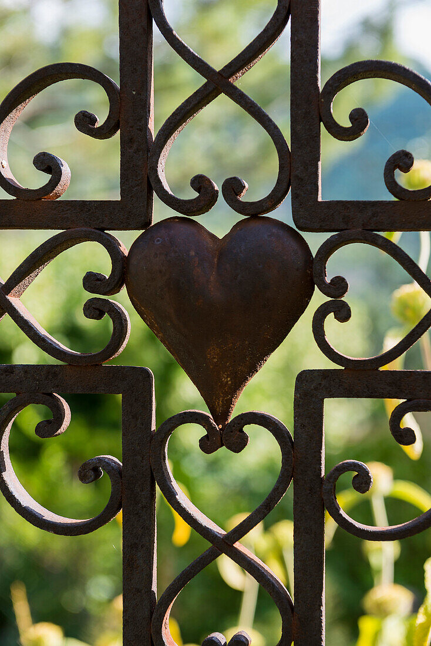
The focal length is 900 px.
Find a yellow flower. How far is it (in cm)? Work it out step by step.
Pixel: (388, 601)
Opposite edges: (362, 601), (413, 599)
Size in the image = √((413 - 362)² + (601 - 599)²) = 51 px
True size ≈ 4.7 cm
Depth = focal length × true size / size in the image = 900 × 4.7 / 51 = 82.9 cm
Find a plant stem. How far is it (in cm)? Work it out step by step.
Pixel: (384, 544)
Opposite edges: (377, 493), (388, 584)
Size in the image = √((388 - 377)² + (584 - 493)²) = 92 px
True size ≈ 8.5 cm
Depth = focal length × true size / size in the image = 900 × 8.5 / 92 = 83.2 cm
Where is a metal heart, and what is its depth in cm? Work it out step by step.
Pixel: (220, 298)
Opposite edges: (212, 234), (224, 426)
Size in the image = √((224 - 212)² + (426 - 234)²) = 192 px
True size ≈ 14.0 cm
Depth = focal length × true size / size in the image = 900 × 14.0 / 192 = 65.6 cm
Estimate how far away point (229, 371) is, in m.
0.667
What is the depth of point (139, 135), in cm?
67.6
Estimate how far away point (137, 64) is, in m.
0.675
